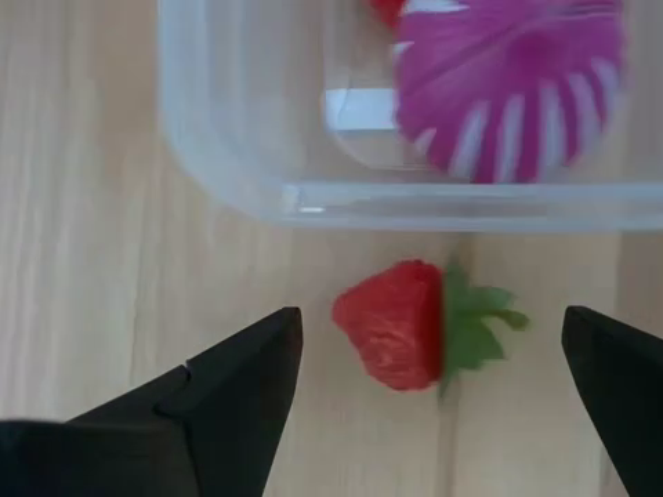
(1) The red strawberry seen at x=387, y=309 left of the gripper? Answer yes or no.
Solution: yes
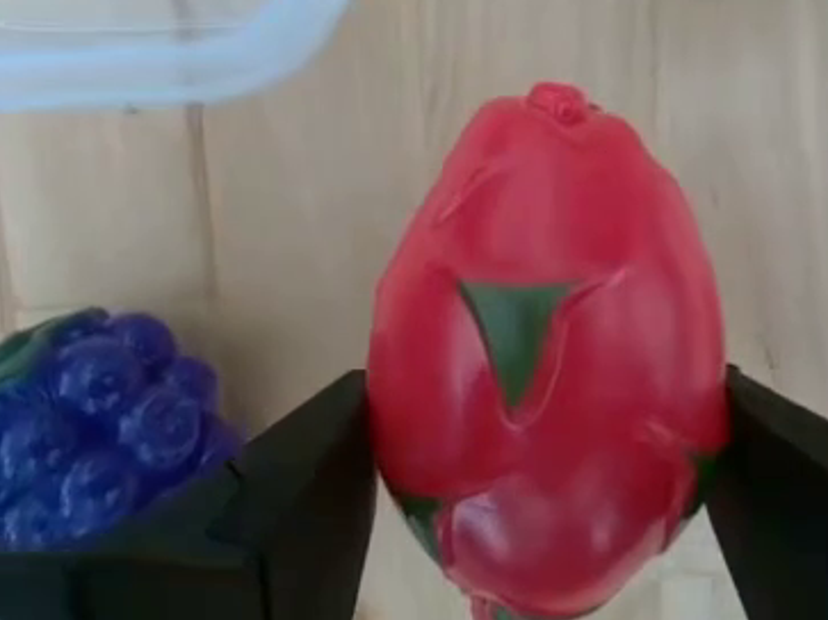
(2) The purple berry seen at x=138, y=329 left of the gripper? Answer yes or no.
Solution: yes
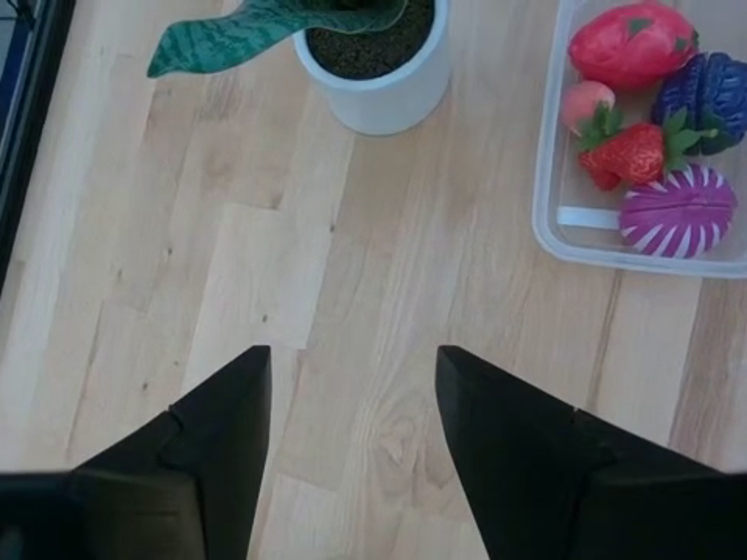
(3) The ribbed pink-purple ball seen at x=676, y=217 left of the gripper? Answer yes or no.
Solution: no
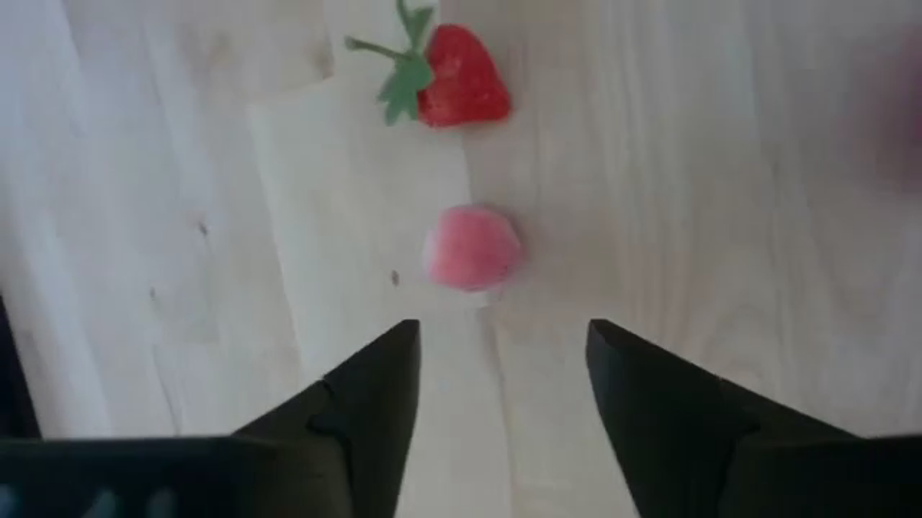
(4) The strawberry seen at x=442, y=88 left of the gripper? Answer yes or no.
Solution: yes
